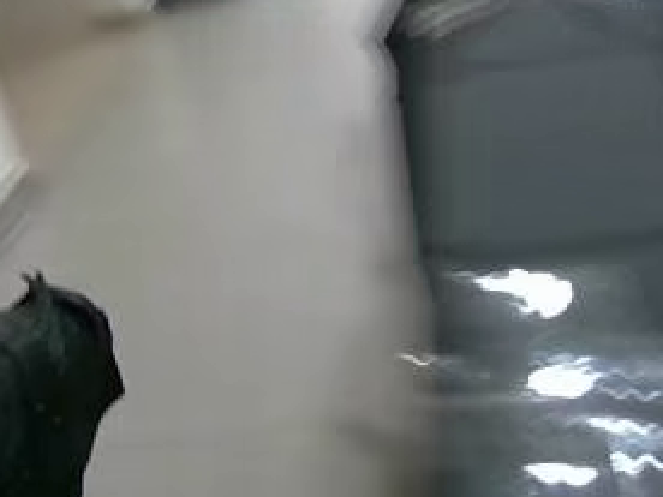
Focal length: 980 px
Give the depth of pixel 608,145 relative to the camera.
Around 17.8 in.
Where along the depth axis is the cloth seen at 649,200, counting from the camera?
Around 15.8 in.
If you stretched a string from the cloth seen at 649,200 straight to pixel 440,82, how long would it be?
Around 7.4 in.
